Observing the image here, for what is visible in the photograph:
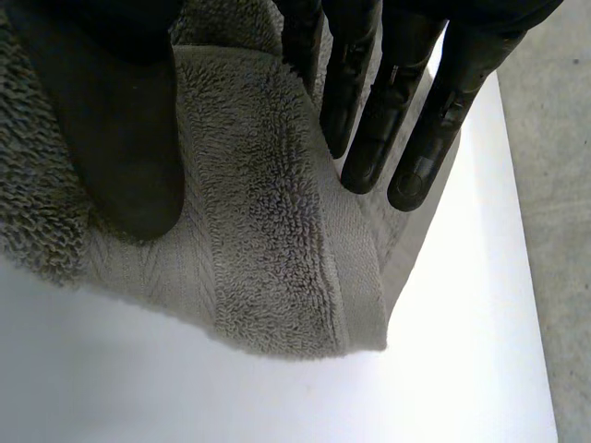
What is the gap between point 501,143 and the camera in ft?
1.676

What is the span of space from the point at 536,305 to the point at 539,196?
0.148 meters

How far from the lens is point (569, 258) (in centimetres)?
45.2

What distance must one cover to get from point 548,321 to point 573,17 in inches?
17.45

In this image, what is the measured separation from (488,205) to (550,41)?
336 millimetres

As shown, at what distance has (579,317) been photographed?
16.88 inches

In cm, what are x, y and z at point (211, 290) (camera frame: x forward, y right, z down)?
(16.4, -3.6, 3.2)

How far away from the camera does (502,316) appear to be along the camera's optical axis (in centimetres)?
37.6

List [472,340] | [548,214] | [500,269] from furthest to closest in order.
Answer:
1. [548,214]
2. [500,269]
3. [472,340]

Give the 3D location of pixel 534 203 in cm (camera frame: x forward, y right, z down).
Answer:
(50.0, 33.5, -2.1)

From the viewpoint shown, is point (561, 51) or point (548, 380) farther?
point (561, 51)

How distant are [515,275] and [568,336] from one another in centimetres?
9.9

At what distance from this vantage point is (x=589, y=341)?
16.39 inches

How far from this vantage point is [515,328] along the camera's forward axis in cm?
39.4

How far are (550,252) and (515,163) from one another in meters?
0.140

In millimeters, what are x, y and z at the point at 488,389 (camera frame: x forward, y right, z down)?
(327, 179, 156)

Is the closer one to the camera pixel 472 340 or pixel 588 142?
pixel 472 340

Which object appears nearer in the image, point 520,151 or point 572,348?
point 572,348

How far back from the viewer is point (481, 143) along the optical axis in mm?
439

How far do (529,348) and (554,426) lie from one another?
0.093m

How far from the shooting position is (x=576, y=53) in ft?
1.691

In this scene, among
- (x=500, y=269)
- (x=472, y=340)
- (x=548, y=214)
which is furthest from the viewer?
(x=548, y=214)

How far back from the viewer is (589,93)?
489mm
